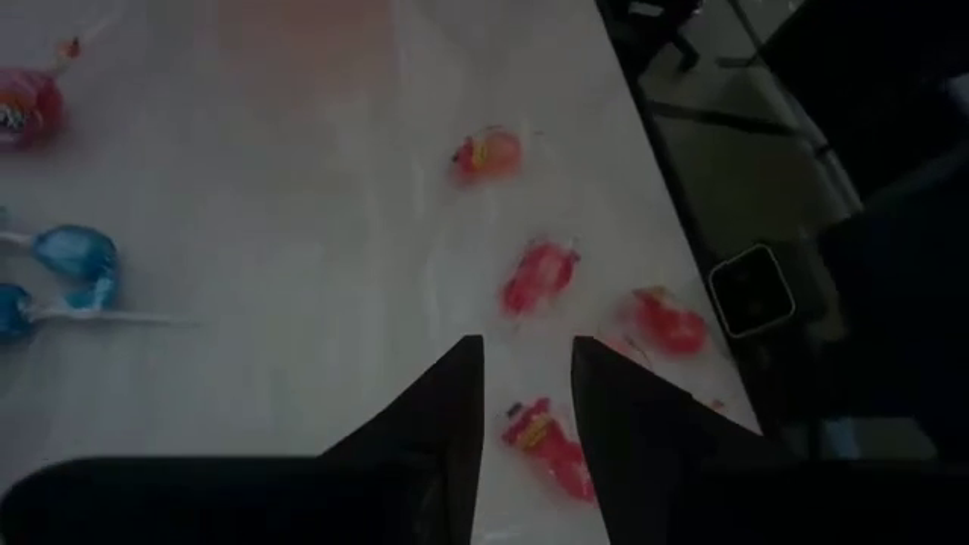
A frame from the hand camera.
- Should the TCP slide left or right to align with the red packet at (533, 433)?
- right
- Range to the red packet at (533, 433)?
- 8.7 inches
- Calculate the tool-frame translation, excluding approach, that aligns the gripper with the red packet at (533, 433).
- 0.4 inches right / 3.4 inches down
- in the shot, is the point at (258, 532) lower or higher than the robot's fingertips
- lower
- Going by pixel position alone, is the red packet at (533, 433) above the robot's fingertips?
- no
